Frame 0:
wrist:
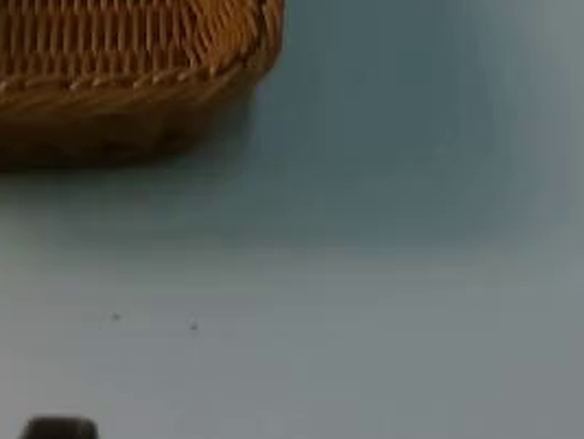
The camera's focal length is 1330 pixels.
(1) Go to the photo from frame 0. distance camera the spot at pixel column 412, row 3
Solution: 56.6 centimetres
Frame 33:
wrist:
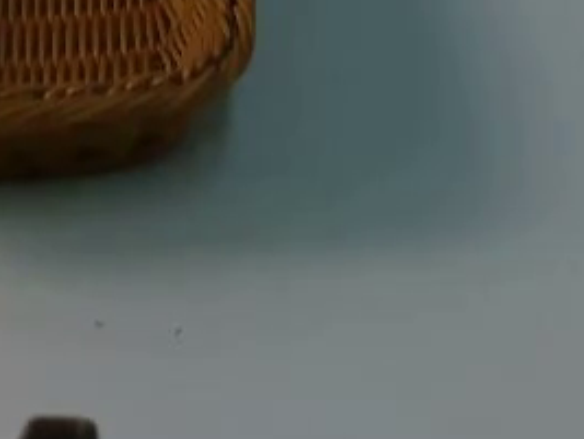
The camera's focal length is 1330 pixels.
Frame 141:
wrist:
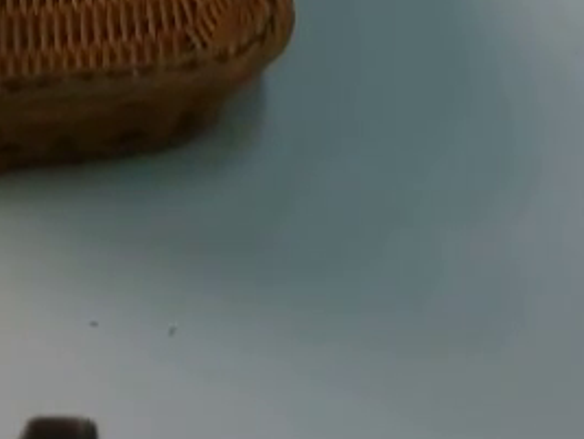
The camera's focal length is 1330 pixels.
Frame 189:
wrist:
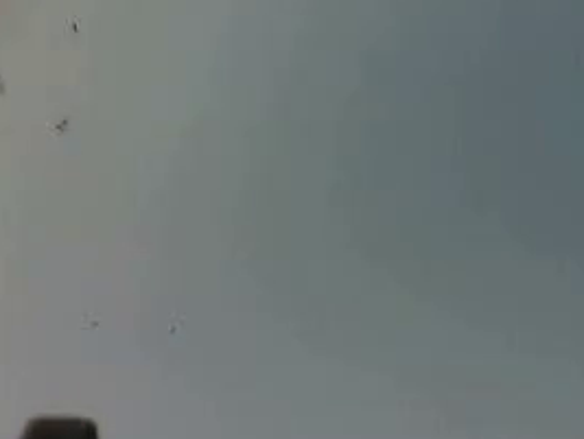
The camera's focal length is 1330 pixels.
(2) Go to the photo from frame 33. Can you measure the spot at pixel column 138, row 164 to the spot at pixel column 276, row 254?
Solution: 6.7 centimetres
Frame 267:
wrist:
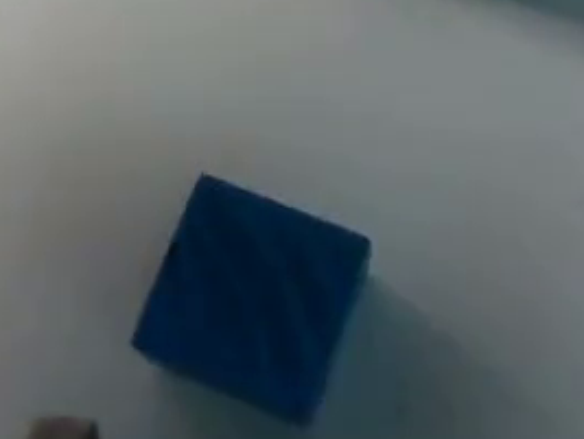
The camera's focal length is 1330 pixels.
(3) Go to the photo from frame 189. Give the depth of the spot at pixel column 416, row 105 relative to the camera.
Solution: 52.5 centimetres
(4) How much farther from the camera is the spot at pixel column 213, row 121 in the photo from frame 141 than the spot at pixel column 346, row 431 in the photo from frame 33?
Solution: 7.4 centimetres
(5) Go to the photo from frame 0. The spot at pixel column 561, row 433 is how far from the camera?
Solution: 44.3 centimetres
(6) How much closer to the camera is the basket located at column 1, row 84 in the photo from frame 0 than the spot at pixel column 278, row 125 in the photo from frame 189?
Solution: 7.5 centimetres
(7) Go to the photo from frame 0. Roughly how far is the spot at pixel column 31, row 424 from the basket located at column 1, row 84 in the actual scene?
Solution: 11.5 centimetres
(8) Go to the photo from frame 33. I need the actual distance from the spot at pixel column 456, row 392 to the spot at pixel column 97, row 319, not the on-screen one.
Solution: 12.3 centimetres
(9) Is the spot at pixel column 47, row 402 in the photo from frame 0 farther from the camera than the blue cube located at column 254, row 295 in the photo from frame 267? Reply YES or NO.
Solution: YES
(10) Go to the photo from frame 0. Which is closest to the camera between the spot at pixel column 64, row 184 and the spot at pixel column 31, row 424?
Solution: The spot at pixel column 31, row 424
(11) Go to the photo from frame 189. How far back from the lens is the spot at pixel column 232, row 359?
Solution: 45.3 centimetres
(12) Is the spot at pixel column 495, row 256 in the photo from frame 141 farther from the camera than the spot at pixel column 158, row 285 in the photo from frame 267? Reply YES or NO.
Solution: YES
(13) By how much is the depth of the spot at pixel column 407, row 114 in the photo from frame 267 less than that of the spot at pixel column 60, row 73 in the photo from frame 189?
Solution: 11.3 centimetres
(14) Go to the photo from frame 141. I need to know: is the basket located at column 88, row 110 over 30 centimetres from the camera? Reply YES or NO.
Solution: YES
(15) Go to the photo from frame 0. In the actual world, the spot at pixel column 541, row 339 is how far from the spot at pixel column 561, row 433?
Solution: 3.5 centimetres
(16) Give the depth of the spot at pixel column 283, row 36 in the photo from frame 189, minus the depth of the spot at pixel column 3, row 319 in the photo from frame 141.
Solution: 9.0 centimetres
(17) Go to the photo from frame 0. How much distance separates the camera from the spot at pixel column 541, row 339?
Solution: 46.4 centimetres
